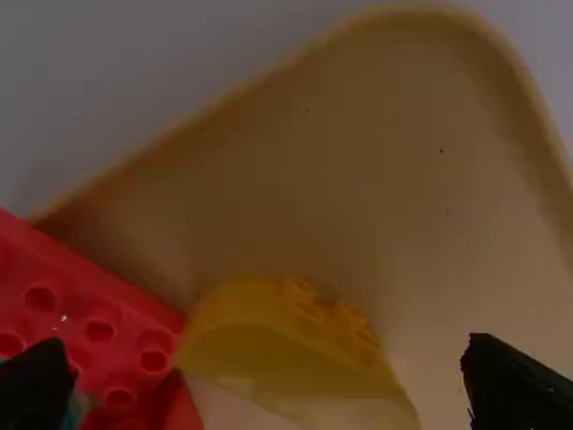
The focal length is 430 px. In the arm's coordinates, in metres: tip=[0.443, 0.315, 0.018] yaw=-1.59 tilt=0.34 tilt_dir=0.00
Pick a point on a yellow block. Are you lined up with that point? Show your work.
Yellow block: pixel (290, 348)
Going straight down, the gripper lands at: (268, 350)
Offset right in the picture ≈ 0.005 m
Offset up in the picture ≈ 0.000 m
Picture right, in the arm's axes = (cos(yaw), sin(yaw)) = (cos(-1.59), sin(-1.59)) = (-0.019, -1.000)
Picture up, in the arm's axes = (-sin(yaw), cos(yaw)) = (1.000, -0.019)
Move = offset right × picture right + offset up × picture up = 0.005 × (-0.019, -1.000) + 0.000 × (1.000, -0.019) = (0.000, -0.005) m
Target = tip + move = (0.443, 0.315) + (0.000, -0.005) = (0.443, 0.310) m
Distance to move = √(0.000² + (-0.005)²) = 0.005 m
Lined up (within 0.02 m)? 0.005 < 0.02, so yes
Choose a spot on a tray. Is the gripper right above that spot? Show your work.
Tray: pixel (367, 158)
Going straight down, the gripper lands at: (268, 350)
Offset right in the picture ≈ 0.028 m
Offset up in the picture ≈ 0.044 m
Picture right, in the arm's axes = (cos(yaw), sin(yaw)) = (cos(-1.59), sin(-1.59)) = (-0.019, -1.000)
Picture up, in the arm's axes = (-sin(yaw), cos(yaw)) = (1.000, -0.019)
Move = offset right × picture right + offset up × picture up = 0.028 × (-0.019, -1.000) + 0.044 × (1.000, -0.019) = (0.043, -0.029) m
Target = tip + move = (0.443, 0.315) + (0.043, -0.029) = (0.486, 0.286) m
Distance to move = √(0.043² + (-0.029)²) = 0.052 m
Lined up (within 0.02 m)? 0.052 ≥ 0.02, so no
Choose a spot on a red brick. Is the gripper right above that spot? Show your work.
Red brick: pixel (50, 295)
Going straight down, the gripper lands at: (268, 350)
Offset right in the picture ≈ -0.055 m
Offset up in the picture ≈ 0.010 m
Picture right, in the arm's axes = (cos(yaw), sin(yaw)) = (cos(-1.59), sin(-1.59)) = (-0.019, -1.000)
Picture up, in the arm's axes = (-sin(yaw), cos(yaw)) = (1.000, -0.019)
Move = offset right × picture right + offset up × picture up = -0.055 × (-0.019, -1.000) + 0.010 × (1.000, -0.019) = (0.011, 0.055) m
Target = tip + move = (0.443, 0.315) + (0.011, 0.055) = (0.454, 0.370) m
Distance to move = √(0.011² + 0.055²) = 0.056 m
Lined up (within 0.02 m)? 0.056 ≥ 0.02, so no
